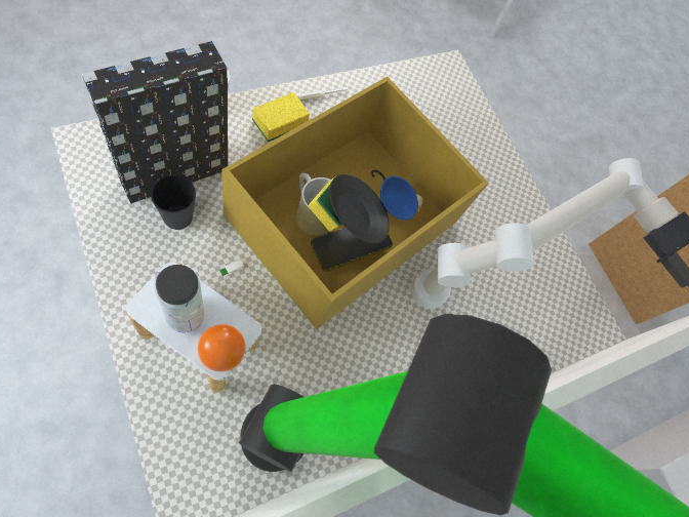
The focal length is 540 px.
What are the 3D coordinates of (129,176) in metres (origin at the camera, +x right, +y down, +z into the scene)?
(-0.390, -0.148, 0.978)

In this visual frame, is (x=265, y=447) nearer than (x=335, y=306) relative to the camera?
Yes

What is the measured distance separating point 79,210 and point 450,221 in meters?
0.726

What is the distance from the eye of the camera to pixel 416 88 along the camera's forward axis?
131.6 centimetres

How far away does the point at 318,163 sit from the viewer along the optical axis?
1173 millimetres

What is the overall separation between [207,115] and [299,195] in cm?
27.1

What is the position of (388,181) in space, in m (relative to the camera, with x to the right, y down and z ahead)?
(0.084, -0.149, 1.036)

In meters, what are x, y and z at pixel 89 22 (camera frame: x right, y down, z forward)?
(-0.974, -0.903, 2.060)

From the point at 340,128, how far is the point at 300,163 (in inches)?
4.33

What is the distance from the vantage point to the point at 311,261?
1.079m

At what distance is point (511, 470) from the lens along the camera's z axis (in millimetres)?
312

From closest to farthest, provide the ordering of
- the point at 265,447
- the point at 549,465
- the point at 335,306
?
the point at 549,465, the point at 265,447, the point at 335,306

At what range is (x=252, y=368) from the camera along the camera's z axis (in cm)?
97.7

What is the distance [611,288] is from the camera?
2.040 metres

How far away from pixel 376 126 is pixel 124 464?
3.749 feet

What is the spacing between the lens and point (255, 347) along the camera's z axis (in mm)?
982

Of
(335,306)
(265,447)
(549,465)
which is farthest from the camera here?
(335,306)

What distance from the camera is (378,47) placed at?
2.295 m

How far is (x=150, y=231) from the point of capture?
3.418 ft

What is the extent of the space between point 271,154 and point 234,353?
0.385 m

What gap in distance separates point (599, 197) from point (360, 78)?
615 millimetres
